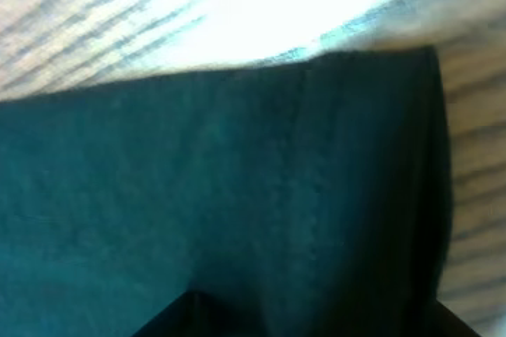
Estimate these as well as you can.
The black garment @ (242, 186) sits three centimetres from the gripper's fingertips.
